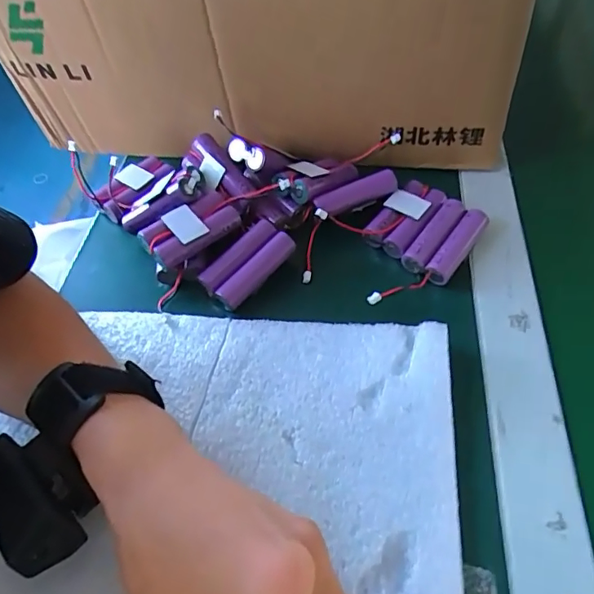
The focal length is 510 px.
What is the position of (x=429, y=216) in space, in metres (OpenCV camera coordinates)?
(0.098, -0.060, 0.377)

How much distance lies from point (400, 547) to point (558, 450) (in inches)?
4.19

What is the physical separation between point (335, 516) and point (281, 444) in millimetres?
48

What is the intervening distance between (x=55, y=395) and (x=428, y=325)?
20.9cm

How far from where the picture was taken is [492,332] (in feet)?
1.093

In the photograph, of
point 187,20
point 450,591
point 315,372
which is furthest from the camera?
point 187,20

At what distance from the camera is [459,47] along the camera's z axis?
0.400 metres

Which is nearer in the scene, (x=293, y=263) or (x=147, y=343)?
(x=147, y=343)

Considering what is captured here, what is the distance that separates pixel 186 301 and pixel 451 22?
10.93 inches

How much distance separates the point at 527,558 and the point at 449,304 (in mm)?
156

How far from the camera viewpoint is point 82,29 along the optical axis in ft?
1.204

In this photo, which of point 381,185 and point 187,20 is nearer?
point 187,20

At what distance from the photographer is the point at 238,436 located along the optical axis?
0.292 meters

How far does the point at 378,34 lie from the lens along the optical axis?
0.398 meters

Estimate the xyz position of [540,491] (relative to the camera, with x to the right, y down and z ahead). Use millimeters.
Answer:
(130, 103, 272)

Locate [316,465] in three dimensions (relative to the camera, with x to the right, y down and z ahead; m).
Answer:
(0.011, 0.092, 0.281)

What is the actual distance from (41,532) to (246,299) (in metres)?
0.183

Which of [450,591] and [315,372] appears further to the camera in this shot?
[315,372]

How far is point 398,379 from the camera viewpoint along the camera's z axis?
301 millimetres

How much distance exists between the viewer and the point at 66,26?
1.199ft

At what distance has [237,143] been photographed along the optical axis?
14.99 inches

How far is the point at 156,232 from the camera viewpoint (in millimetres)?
357

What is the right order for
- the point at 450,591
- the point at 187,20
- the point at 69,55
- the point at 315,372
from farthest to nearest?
the point at 69,55 → the point at 187,20 → the point at 315,372 → the point at 450,591
